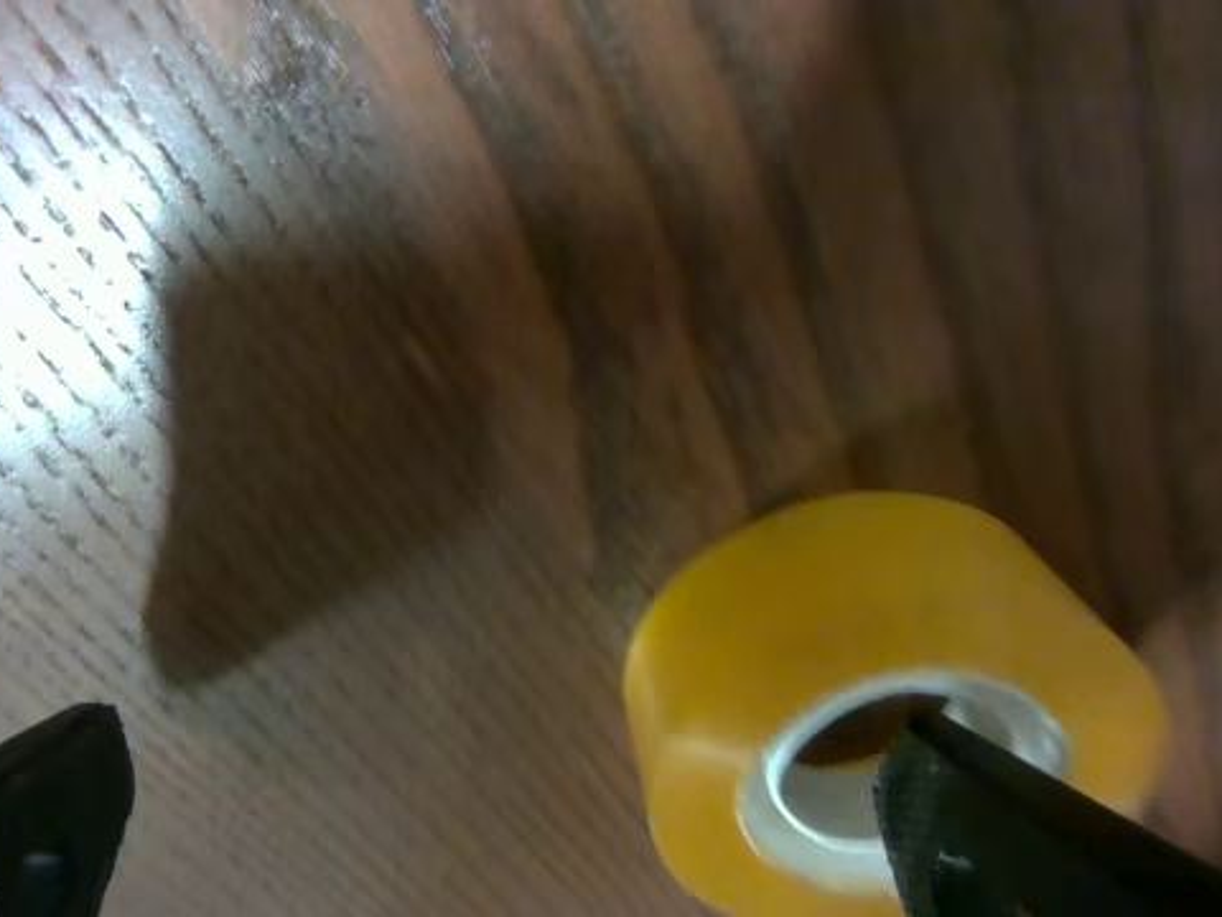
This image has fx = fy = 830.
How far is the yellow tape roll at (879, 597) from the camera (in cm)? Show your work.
True size: about 5.1 cm
Opposite edges: (644, 796), (1083, 607)
Size in the image = sqrt((1083 - 644)^2 + (796 - 607)^2) = 478 px
Depth = focal length * true size / size in the image = 830 * 5.1 / 478 = 8.9 cm
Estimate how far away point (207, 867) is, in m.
0.121
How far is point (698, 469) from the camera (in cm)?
9.0
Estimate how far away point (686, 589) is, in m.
0.095
